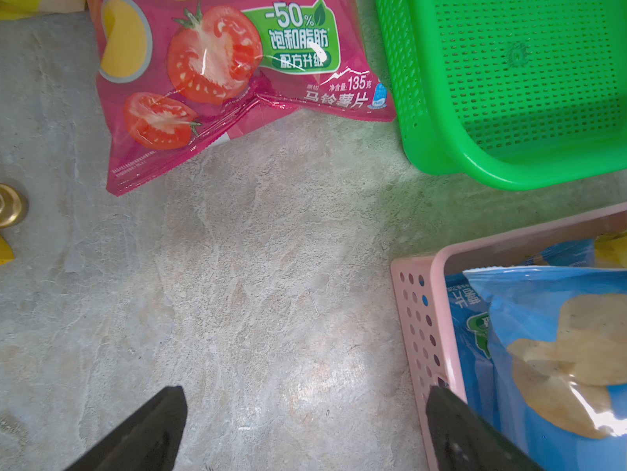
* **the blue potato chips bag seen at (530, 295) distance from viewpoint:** 16.3 centimetres
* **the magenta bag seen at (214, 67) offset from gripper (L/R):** Left 5.2 centimetres
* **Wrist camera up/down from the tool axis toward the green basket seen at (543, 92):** Up
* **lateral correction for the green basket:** Right
